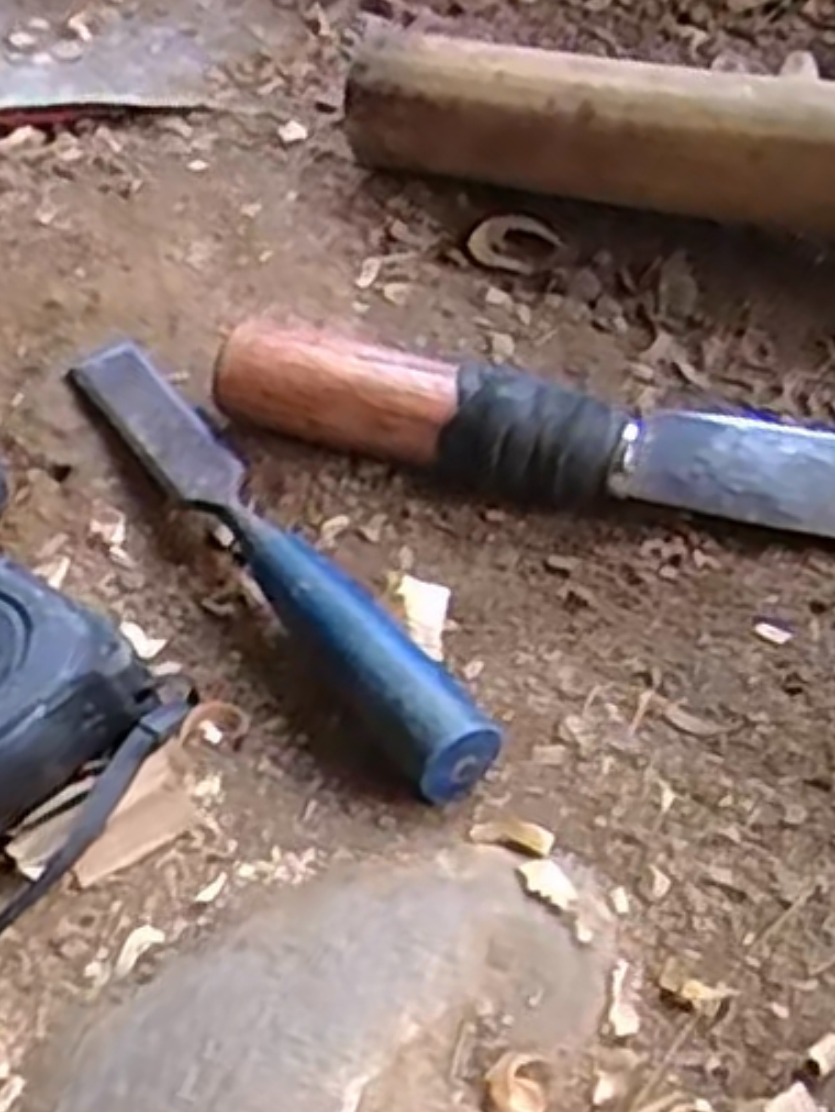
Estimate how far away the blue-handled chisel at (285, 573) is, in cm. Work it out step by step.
Edge pixels: (95, 353), (476, 784)
Real size ≈ 17.9 cm
Size in the image = √((476 - 95)² + (784 - 353)²) = 575 px
Focal length ≈ 1410 px
Distance from the camera = focal length × real size / size in the image = 1410 × 17.9 / 575 = 43.9 cm
